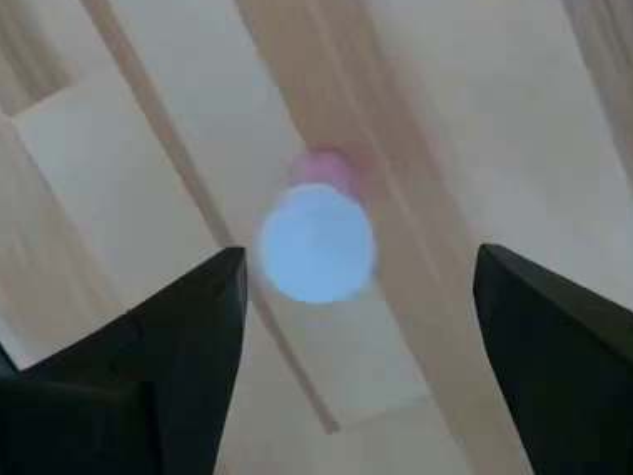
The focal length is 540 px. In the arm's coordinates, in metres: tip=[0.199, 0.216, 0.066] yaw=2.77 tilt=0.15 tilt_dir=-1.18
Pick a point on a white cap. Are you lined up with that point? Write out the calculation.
White cap: pixel (318, 241)
Where the gripper would land: (367, 235)
Error right in the image: about -0.012 m
Error up in the image: about -0.002 m
Image right, in the arm's axes = (cos(yaw), sin(yaw)) = (cos(2.77), sin(2.77)) = (-0.932, 0.363)
Image up, in the arm's axes = (-sin(yaw), cos(yaw)) = (-0.363, -0.932)
Move = error right * image right + error up * image up = -0.012 * (-0.932, 0.363) + (-0.002) * (-0.363, -0.932) = (0.012, -0.002) m
Target = tip + move = (0.199, 0.216) + (0.012, -0.002) = (0.211, 0.214) m
Length of the move = sqrt(0.012^2 + (-0.002)^2) = 0.012 m
Lined up (within 0.02 m)? 0.012 < 0.02, so yes
